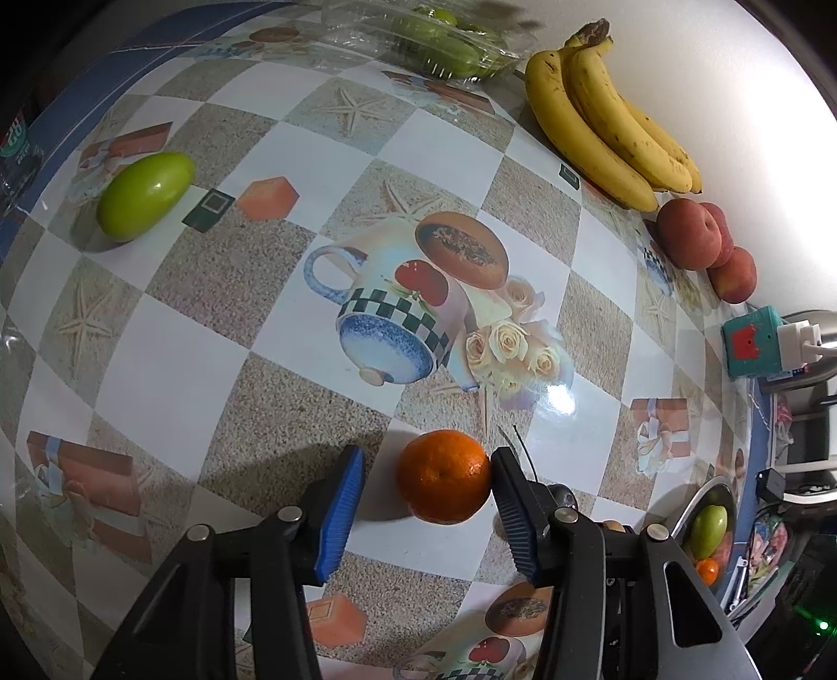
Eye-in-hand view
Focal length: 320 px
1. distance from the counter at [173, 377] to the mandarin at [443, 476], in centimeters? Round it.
12 centimeters.
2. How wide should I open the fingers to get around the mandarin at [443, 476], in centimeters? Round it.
3 centimeters.
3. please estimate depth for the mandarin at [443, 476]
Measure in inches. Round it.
4 inches.
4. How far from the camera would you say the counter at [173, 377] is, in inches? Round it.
4 inches.
